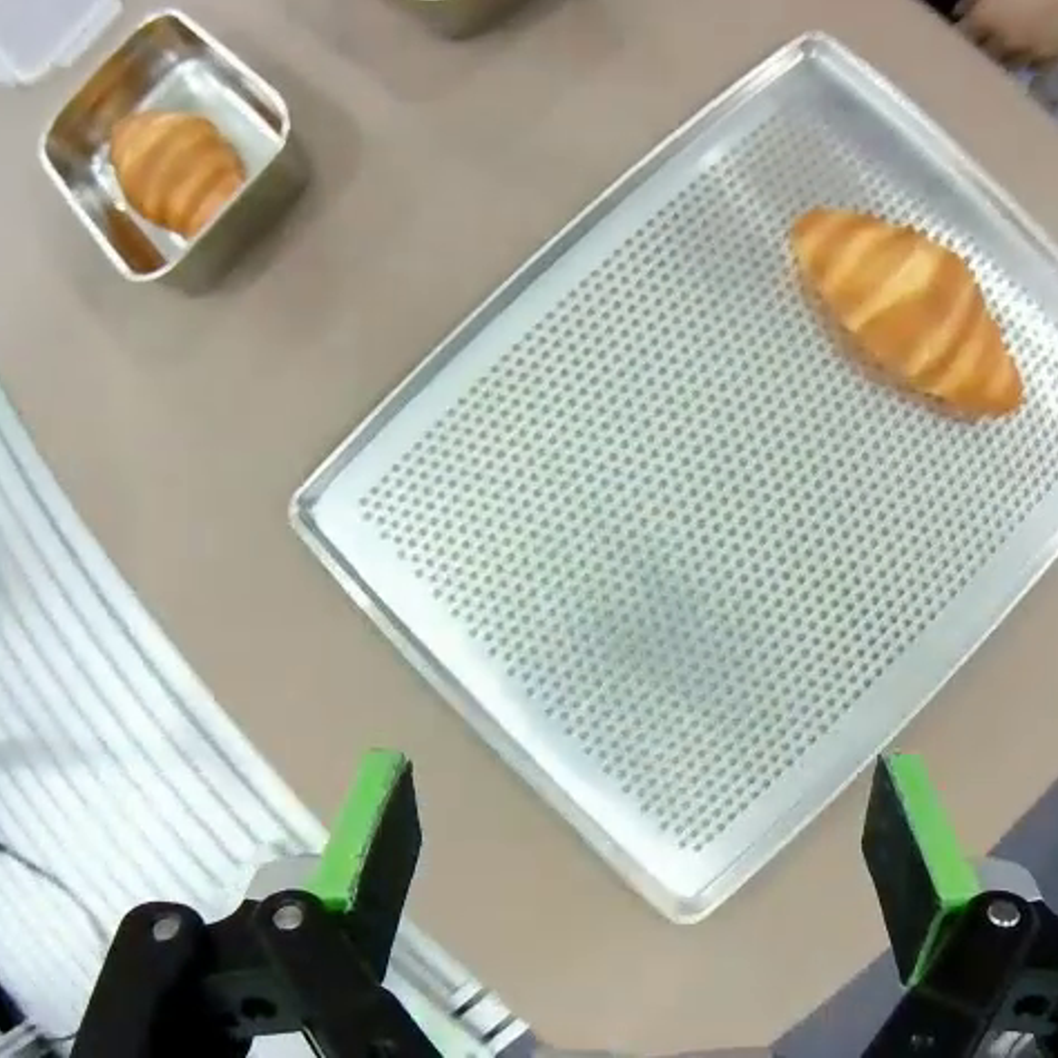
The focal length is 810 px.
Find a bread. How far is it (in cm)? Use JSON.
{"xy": [907, 304], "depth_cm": 35.9}
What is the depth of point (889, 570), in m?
0.404
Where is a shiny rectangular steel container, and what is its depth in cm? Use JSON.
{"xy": [168, 65], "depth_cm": 40.5}
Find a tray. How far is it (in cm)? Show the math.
Position in the image: (679, 554)
Opposite edges: (534, 257), (951, 673)
Span in the image = sqrt((951 - 534)**2 + (673 - 257)**2) = 589 px
True span ~ 30.9 cm
Depth = focal length * true span / span in the image = 810 * 30.9 / 589 = 42.5 cm
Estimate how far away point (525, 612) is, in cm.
40.5
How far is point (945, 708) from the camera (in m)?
0.402
